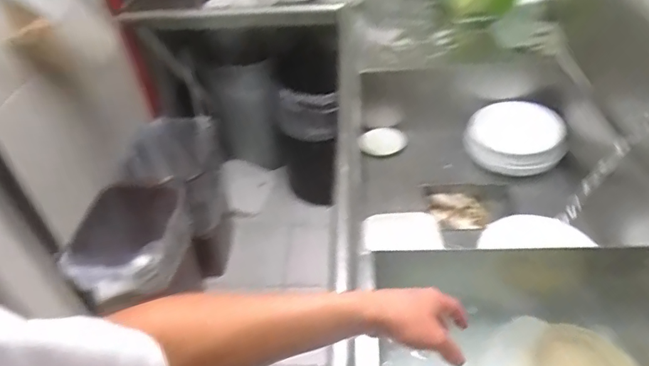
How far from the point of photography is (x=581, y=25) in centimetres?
141.6

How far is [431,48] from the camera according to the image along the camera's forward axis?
135.1cm

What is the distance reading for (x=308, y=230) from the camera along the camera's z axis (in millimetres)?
2091

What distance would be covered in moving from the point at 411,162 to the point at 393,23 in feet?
1.855

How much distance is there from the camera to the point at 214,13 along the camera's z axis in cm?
166.3

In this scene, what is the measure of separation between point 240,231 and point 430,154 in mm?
1082

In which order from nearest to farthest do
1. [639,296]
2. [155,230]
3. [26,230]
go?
[639,296], [26,230], [155,230]

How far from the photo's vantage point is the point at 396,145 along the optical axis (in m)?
1.345

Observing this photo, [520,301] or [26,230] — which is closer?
[520,301]

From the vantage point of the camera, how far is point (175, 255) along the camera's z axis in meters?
1.470

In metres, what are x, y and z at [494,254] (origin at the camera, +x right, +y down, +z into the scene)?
(0.283, 0.119, 0.782)

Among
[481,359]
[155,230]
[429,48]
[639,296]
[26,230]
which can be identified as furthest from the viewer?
[155,230]

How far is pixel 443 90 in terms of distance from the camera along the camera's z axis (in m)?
1.405

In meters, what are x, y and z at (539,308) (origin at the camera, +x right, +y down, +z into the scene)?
(0.376, 0.219, 0.820)

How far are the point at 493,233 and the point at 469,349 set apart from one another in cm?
29.7

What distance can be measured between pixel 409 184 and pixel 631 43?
86.1cm

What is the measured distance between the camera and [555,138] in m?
1.219

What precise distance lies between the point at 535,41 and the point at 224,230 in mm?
1168

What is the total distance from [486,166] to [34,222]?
1183mm

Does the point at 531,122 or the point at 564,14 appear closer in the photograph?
the point at 531,122

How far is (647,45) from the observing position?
1446 mm

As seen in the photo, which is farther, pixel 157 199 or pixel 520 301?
pixel 157 199

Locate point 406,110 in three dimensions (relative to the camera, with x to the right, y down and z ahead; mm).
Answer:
(250, -222, 1441)
